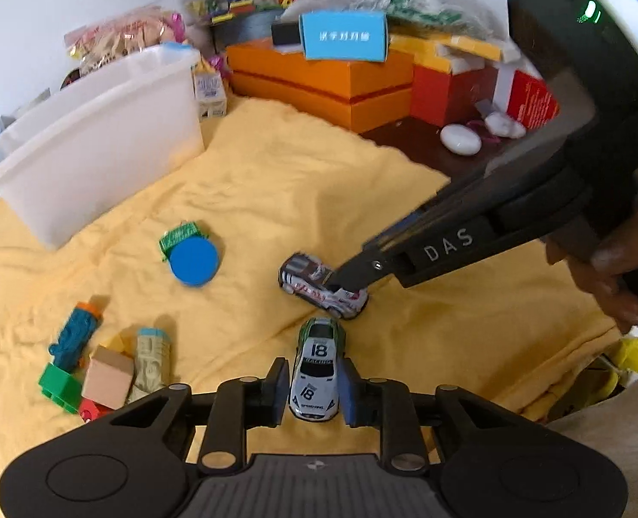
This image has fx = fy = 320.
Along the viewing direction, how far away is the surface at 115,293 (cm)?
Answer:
23.9 centimetres
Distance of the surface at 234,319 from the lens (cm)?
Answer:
21.7 centimetres
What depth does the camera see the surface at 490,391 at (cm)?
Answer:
16.3 centimetres
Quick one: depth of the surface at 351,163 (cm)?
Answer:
32.8 centimetres
